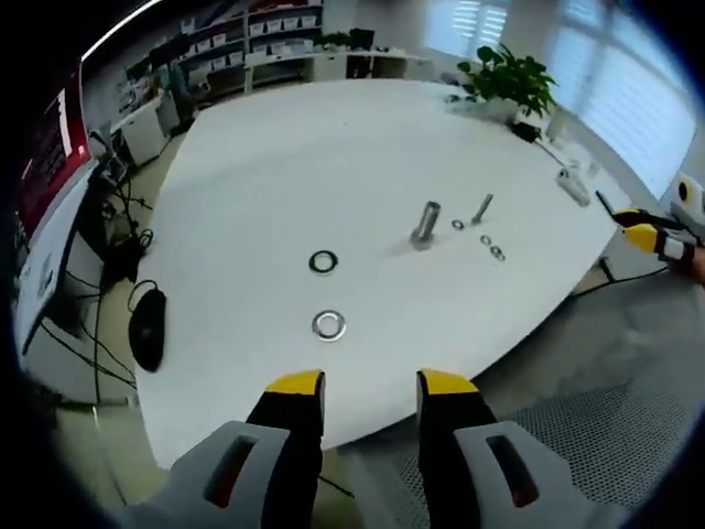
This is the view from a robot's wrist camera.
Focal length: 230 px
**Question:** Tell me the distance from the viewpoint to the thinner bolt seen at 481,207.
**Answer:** Roughly 0.319 m.

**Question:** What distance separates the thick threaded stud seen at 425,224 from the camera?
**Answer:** Roughly 0.276 m.

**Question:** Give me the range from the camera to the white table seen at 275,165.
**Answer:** Roughly 0.389 m.

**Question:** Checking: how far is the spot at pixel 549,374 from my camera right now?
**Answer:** Roughly 0.220 m.

